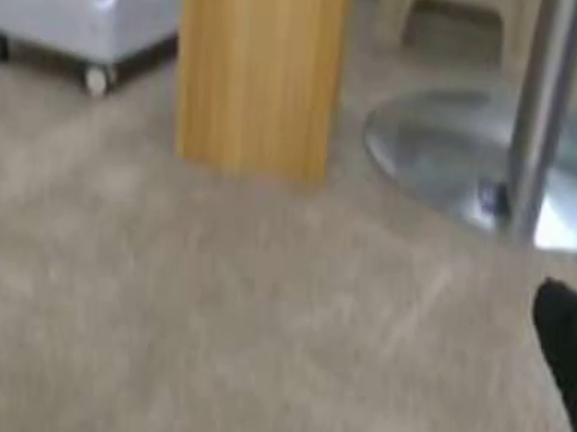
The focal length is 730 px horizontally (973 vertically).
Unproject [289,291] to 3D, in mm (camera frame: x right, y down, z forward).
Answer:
(-1, 70, 893)

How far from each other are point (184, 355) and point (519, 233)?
548 mm

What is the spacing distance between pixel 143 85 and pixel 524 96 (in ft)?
2.22

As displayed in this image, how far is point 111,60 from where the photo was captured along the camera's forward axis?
1311mm

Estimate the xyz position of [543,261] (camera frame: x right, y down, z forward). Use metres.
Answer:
(0.341, 0.049, 1.036)

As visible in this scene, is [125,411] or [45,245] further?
[45,245]

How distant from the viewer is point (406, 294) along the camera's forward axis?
0.93m

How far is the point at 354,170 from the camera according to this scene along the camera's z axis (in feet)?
3.92

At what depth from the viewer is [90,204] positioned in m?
1.00

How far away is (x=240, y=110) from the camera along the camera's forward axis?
111.4cm

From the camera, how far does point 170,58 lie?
153.8cm

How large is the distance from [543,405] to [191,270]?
0.41 meters

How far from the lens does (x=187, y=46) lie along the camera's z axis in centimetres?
110.0

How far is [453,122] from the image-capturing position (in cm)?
137.7

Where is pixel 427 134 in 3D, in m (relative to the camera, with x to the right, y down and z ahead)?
(0.233, -0.103, 1.309)

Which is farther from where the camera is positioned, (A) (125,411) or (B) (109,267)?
(B) (109,267)

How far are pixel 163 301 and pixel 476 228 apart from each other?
0.49m

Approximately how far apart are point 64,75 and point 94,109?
0.16m

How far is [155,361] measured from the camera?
74.6 centimetres

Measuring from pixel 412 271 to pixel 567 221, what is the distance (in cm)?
28.5
